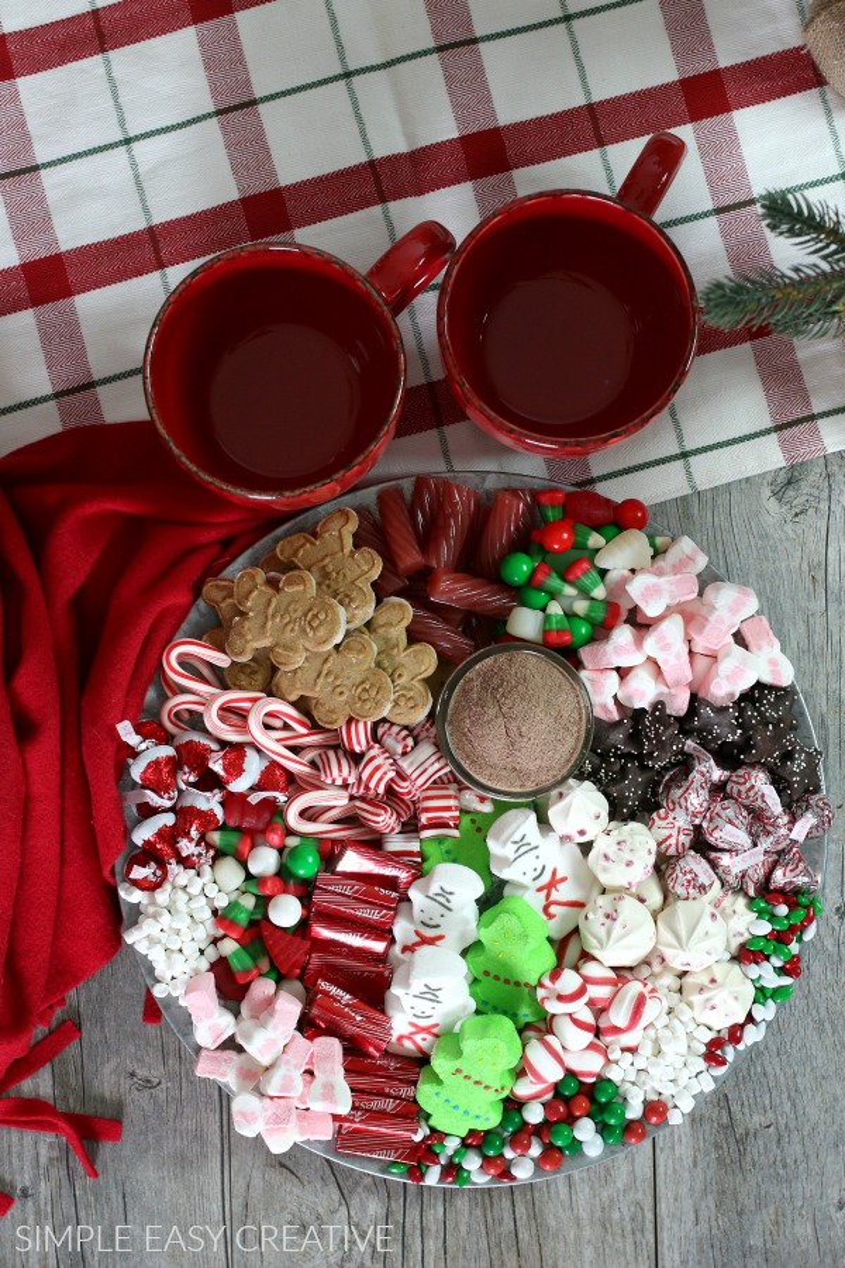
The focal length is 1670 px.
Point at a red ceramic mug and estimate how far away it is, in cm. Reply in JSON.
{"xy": [571, 313], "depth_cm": 76.4}
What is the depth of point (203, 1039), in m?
0.759
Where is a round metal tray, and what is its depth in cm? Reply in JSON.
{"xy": [207, 617], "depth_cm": 78.4}
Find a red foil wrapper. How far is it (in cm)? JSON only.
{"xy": [372, 865], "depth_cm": 76.8}
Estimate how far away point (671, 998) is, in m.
0.774
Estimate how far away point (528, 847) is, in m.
0.759
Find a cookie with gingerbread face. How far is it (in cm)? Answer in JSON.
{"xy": [403, 661], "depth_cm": 76.1}
